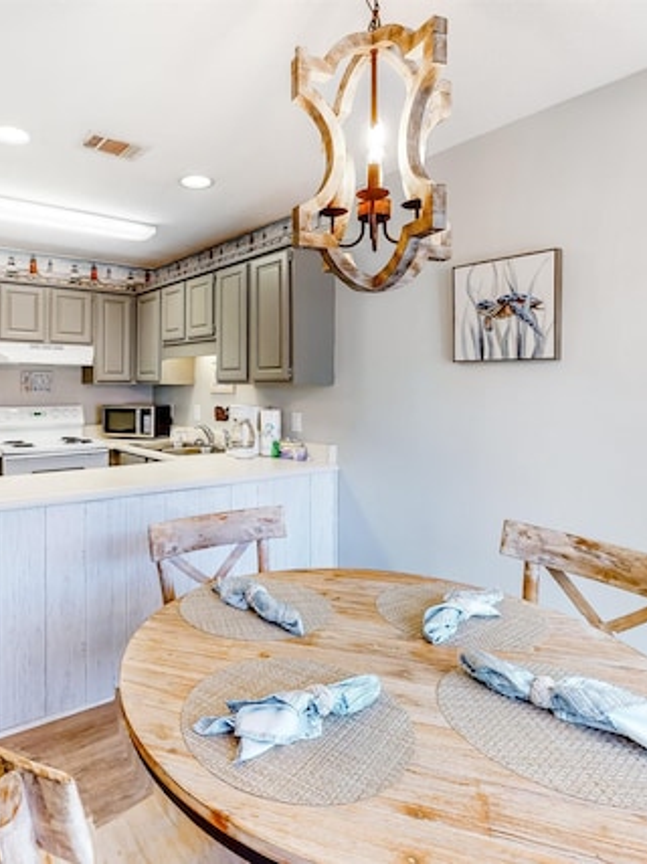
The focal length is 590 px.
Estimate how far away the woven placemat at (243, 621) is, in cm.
140.9
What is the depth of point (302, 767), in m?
0.870
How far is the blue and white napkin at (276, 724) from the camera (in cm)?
92.2
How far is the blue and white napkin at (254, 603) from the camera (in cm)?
141.2
